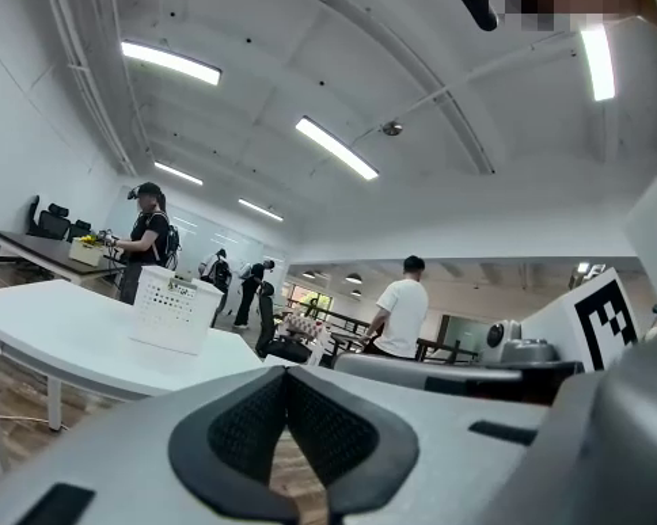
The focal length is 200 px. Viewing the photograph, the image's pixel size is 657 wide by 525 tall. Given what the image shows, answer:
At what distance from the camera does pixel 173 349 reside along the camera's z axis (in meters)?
0.46

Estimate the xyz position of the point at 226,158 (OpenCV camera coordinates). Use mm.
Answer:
(-2415, -2622, 4297)

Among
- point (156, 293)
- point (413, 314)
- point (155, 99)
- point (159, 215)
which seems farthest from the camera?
point (155, 99)

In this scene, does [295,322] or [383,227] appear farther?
[383,227]

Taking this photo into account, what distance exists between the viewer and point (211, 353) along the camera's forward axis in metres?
0.59

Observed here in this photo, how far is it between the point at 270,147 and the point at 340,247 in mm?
2674

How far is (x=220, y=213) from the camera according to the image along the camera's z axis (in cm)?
517.5

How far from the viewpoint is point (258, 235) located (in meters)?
5.76

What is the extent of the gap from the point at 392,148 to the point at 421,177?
0.81 metres

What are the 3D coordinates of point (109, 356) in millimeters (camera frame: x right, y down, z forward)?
(-478, 214, 270)

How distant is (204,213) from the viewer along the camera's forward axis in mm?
4917

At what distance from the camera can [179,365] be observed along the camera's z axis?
16.28 inches

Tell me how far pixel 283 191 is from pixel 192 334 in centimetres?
533.6

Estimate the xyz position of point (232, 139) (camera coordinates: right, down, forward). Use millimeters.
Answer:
(-1891, -2629, 3595)

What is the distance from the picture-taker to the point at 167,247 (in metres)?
1.33

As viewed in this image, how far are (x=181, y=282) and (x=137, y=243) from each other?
4.011ft

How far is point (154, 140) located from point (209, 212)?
2380mm

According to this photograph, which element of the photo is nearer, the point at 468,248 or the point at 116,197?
the point at 468,248

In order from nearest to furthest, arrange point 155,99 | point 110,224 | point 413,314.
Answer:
point 413,314 < point 155,99 < point 110,224

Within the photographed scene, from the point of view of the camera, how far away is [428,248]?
10.445 feet

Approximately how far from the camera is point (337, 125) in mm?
2909

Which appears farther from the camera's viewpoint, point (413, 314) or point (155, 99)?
point (155, 99)

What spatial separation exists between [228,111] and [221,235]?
3.29m
